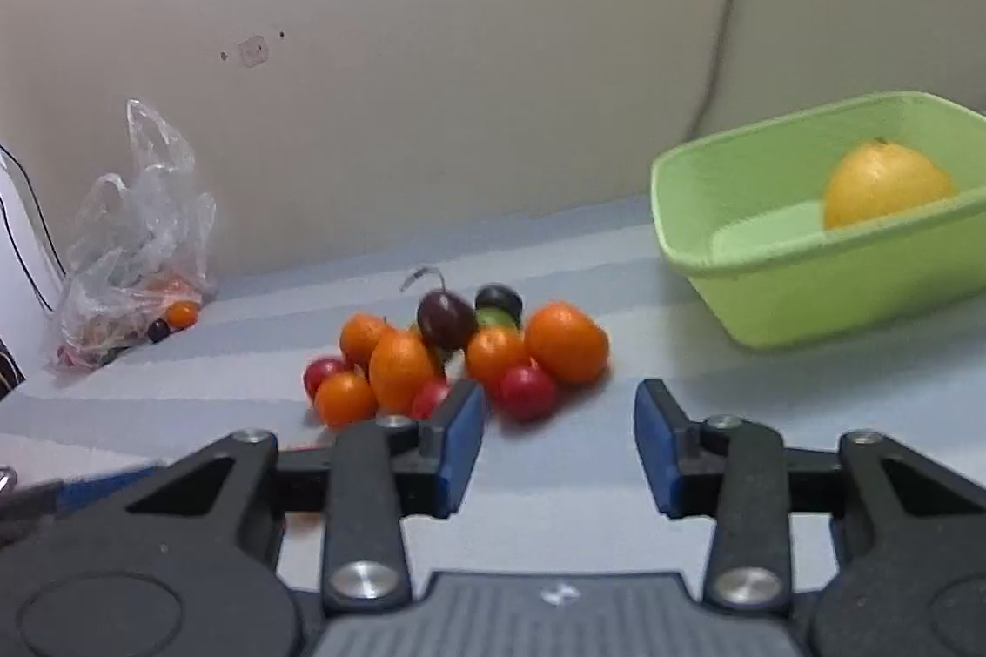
- need width of the orange fruit at <568, 344>
In cm, please.
- about 4.0 cm
- Could you estimate how far the yellow lemon-like fruit at <882, 179> is from the camera? In cm, please.
- about 24.3 cm
- In this picture, how far from the camera is the orange fruit at <568, 344>? In cm, please.
- about 27.6 cm
- Which is farther away in this picture, the plastic bag or the green basket?
- the plastic bag
